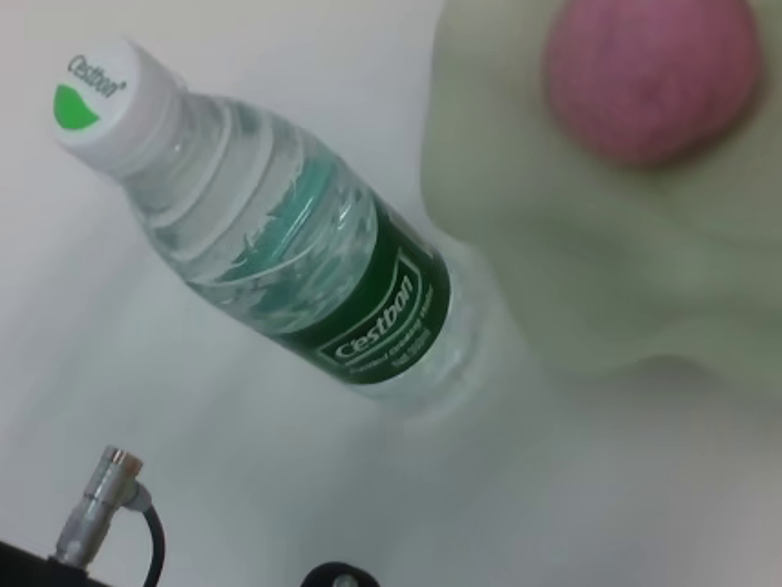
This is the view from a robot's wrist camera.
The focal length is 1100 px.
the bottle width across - 5.8 cm.
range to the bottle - 31.6 cm.
